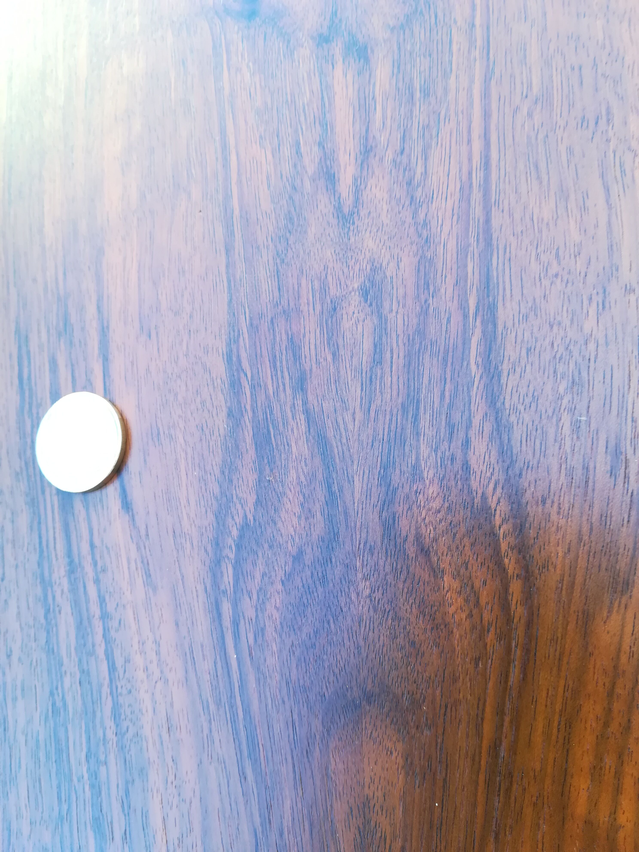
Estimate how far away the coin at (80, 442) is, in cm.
15.0
